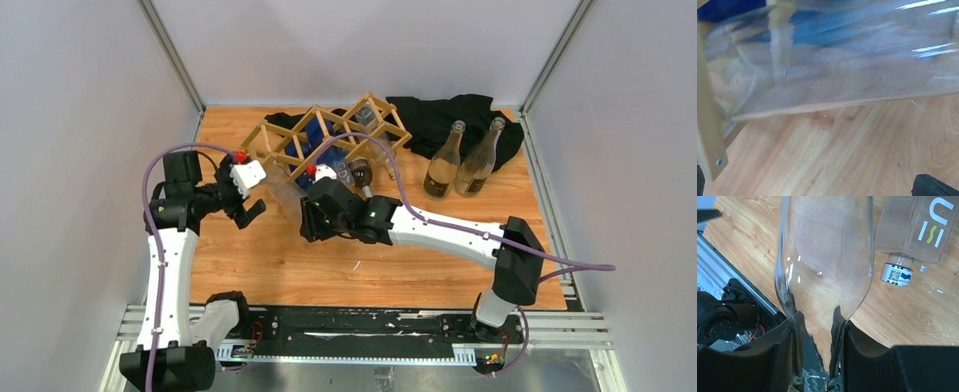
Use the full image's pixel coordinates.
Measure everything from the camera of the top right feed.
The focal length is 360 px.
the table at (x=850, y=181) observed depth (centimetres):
36.7
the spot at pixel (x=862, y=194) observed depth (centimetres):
36.1
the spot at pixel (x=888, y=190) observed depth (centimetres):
35.6
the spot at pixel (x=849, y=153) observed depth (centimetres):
37.2
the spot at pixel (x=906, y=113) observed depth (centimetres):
36.5
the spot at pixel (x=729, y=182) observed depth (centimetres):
39.9
